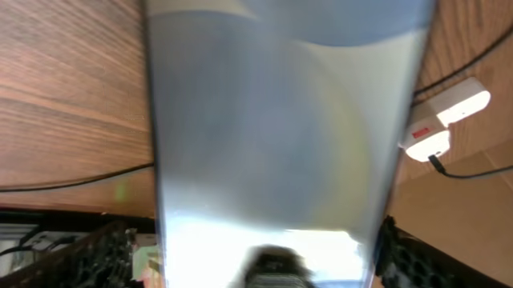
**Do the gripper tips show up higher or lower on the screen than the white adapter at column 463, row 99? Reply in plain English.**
In the frame, the gripper tips appear lower than the white adapter at column 463, row 99.

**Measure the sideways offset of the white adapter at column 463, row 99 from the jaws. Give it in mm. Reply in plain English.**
Laterally, the white adapter at column 463, row 99 lies away from the gripper tips by 238 mm to the right.

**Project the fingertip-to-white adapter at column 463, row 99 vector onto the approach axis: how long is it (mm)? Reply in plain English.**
Looking down the gripper's axis, the fingertips are behind the white adapter at column 463, row 99 by 219 mm.

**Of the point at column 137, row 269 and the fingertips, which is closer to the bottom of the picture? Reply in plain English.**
The point at column 137, row 269 is closer to the bottom edge than the fingertips.

